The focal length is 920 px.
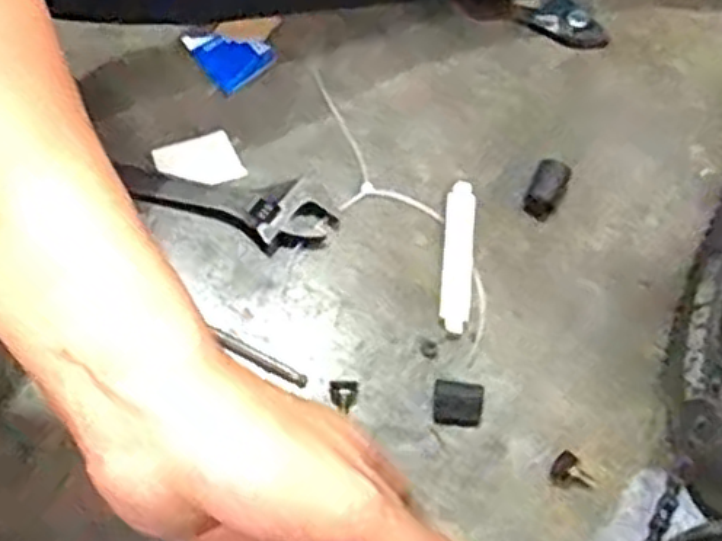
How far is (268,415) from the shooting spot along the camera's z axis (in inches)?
11.59

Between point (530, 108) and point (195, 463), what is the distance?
558 millimetres

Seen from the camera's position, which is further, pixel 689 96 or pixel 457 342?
pixel 689 96

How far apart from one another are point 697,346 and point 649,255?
0.416 feet

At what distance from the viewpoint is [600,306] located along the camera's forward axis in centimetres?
70.7

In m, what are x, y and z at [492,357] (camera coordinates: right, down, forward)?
(0.096, 0.064, 0.690)

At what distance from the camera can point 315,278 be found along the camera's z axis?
27.50 inches

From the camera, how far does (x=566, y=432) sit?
2.164ft

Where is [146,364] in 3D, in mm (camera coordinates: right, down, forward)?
(-68, 30, 289)

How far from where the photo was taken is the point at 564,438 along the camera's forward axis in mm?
657

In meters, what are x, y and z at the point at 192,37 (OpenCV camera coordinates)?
(-0.143, -0.198, 0.780)

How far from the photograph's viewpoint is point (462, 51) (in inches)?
31.24

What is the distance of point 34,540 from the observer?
1.986 feet

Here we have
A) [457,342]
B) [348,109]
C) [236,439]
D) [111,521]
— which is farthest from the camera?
[348,109]

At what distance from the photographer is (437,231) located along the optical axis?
722mm

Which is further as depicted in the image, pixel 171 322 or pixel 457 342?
pixel 457 342

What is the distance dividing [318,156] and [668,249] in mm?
278

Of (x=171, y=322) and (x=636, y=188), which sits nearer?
(x=171, y=322)

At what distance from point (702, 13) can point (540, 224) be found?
0.269m

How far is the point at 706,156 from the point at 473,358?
0.261 meters

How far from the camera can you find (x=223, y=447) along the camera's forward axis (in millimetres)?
288

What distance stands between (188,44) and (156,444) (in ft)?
1.820

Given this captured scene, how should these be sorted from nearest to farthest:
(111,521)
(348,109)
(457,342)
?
(111,521), (457,342), (348,109)
